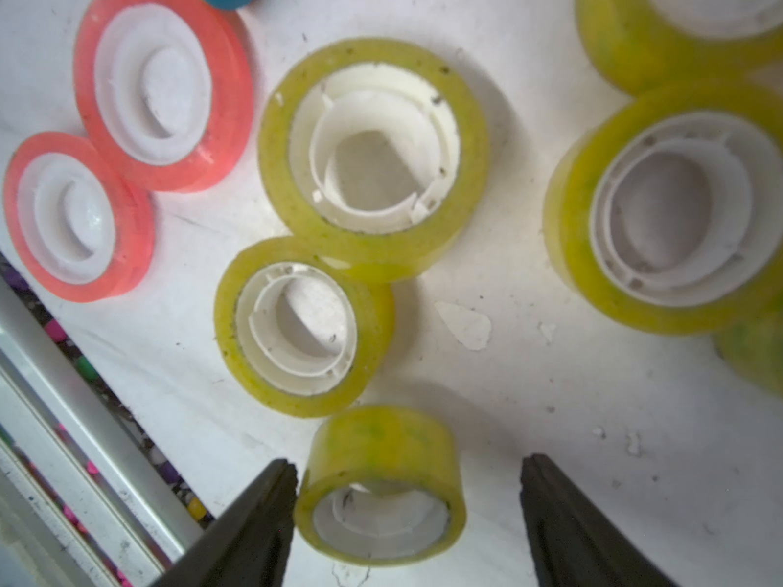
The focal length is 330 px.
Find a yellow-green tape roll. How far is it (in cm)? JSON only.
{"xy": [374, 145], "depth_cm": 9.4}
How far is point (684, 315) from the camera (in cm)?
7.0
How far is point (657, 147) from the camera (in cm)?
6.9
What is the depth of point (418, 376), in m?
0.10
